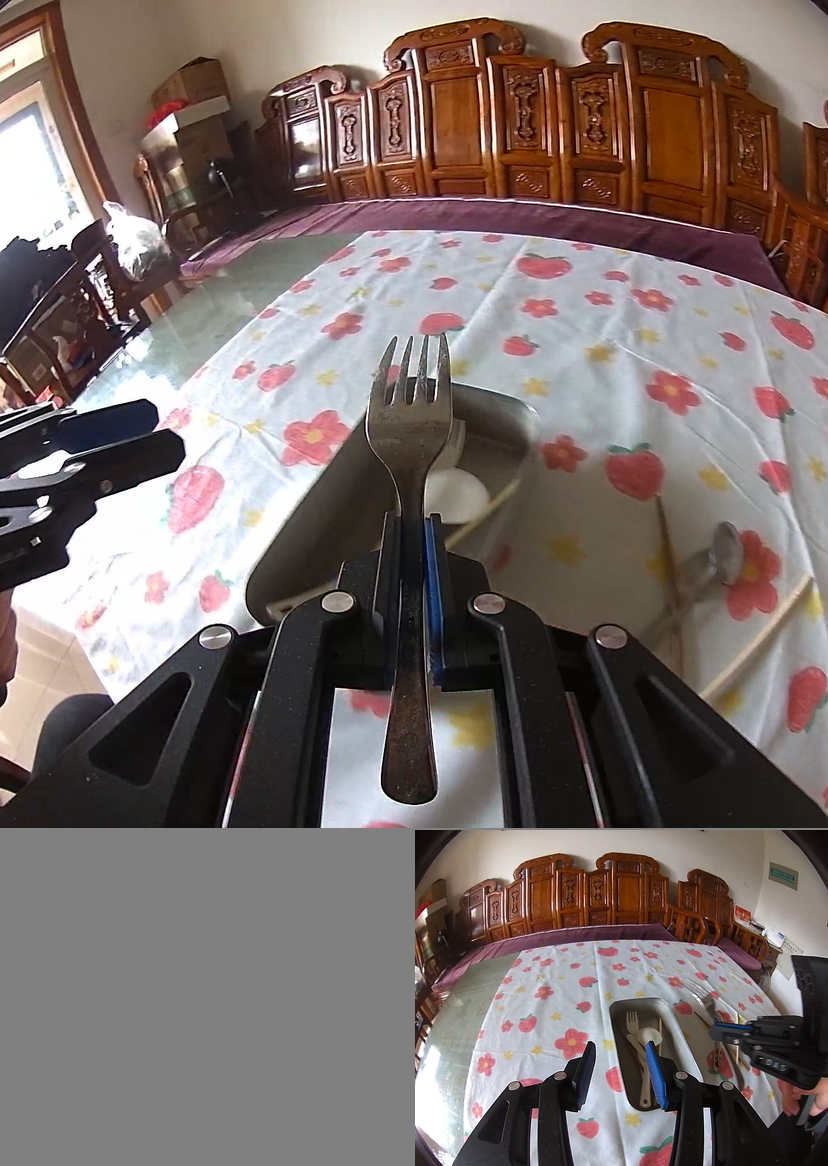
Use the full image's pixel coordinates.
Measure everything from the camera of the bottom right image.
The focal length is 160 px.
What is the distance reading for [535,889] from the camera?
34.26 inches

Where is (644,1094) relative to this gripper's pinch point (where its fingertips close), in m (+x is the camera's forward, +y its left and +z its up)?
(0.100, -0.039, -0.110)

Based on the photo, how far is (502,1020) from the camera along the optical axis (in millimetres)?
320

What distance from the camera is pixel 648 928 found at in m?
1.097

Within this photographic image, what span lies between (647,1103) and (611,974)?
0.358 meters

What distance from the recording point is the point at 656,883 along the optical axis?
100.6 centimetres

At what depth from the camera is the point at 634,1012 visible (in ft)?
1.079

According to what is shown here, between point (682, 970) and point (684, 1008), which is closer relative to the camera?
point (684, 1008)

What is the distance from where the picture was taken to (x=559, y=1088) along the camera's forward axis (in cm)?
6.7

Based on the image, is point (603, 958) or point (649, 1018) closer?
point (649, 1018)

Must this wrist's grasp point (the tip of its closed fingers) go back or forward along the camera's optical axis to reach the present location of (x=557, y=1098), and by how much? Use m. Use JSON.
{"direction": "back", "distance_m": 0.071}

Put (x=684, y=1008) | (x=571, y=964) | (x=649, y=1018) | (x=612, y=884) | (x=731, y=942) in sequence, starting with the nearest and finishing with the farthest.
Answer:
(x=649, y=1018), (x=684, y=1008), (x=571, y=964), (x=612, y=884), (x=731, y=942)

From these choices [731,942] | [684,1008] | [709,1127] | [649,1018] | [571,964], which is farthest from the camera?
[731,942]

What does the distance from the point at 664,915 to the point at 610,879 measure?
551 mm

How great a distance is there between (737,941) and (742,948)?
116mm

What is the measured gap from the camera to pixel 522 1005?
358mm

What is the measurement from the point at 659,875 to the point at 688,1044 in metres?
1.348

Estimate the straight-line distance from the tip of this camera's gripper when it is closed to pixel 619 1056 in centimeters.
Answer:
16.5

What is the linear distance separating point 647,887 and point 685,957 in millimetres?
877

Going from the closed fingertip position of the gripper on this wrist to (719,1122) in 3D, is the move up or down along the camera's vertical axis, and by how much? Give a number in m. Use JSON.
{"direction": "down", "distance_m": 0.020}

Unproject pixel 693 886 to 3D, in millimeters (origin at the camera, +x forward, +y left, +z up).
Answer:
(1032, -665, 1093)

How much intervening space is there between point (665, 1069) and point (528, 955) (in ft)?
2.172

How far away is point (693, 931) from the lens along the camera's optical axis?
0.860 m

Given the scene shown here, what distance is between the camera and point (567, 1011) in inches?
14.01

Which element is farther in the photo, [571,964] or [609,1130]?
[571,964]

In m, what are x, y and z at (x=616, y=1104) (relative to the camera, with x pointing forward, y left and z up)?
(0.222, 0.007, -0.160)

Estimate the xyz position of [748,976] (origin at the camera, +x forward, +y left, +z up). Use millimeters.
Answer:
(552, -585, 136)
